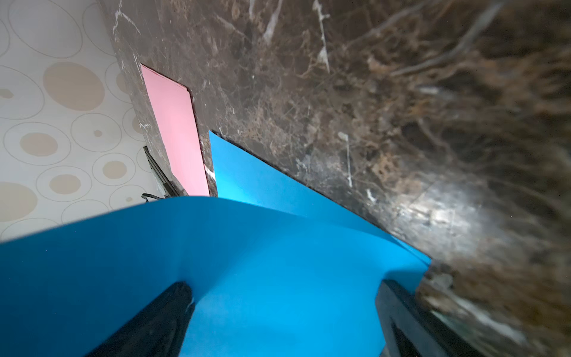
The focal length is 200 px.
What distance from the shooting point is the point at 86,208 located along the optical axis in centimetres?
59.6

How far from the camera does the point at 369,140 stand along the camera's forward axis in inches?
3.14

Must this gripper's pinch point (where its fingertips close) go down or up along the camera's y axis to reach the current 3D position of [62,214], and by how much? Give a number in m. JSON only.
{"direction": "down", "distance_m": 0.047}

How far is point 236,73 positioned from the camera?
5.15 inches

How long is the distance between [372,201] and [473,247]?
34mm

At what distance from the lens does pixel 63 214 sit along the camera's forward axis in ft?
1.851

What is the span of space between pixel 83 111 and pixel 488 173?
745mm

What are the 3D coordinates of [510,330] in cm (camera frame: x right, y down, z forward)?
(7.4, 4.7, 6.5)

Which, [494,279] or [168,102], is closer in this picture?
[494,279]

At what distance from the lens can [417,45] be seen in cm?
5.9

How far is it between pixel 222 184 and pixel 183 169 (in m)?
0.143

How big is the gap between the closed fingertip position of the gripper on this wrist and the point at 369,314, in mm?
43

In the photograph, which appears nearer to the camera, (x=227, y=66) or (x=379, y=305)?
(x=379, y=305)

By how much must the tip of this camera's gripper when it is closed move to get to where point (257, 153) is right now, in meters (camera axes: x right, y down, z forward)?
(-0.020, -0.067, 0.049)

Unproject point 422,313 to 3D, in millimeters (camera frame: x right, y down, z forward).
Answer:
(50, 46, 72)

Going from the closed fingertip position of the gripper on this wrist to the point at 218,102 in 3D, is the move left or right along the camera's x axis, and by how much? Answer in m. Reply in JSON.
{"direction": "left", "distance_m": 0.053}

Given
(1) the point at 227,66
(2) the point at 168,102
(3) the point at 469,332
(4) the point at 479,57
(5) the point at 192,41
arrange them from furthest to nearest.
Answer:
1. (2) the point at 168,102
2. (5) the point at 192,41
3. (1) the point at 227,66
4. (3) the point at 469,332
5. (4) the point at 479,57

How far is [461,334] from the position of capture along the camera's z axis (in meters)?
0.078

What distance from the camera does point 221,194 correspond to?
0.224 meters

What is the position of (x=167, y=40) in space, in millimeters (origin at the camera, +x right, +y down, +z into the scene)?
(-117, -128, 200)

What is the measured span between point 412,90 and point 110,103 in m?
0.711

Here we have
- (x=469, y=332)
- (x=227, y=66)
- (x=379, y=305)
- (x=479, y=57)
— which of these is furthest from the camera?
(x=227, y=66)

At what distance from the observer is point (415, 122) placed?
6.6 cm

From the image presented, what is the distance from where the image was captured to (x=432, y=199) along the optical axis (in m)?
0.070

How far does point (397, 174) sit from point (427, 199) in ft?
0.041

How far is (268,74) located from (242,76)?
2.6 centimetres
